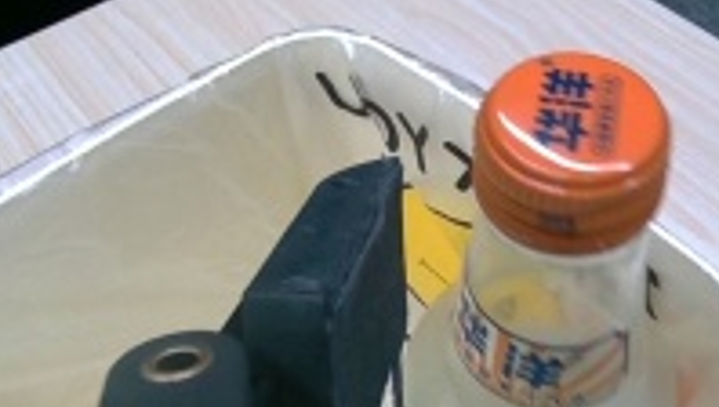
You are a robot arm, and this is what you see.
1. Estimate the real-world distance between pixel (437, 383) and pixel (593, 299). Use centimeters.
about 5.3cm
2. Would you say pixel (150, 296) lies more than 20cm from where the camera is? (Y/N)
Y
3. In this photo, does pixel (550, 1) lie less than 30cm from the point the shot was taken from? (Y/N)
N
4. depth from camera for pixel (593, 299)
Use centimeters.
about 11.8cm
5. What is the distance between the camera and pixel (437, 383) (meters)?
about 0.162m
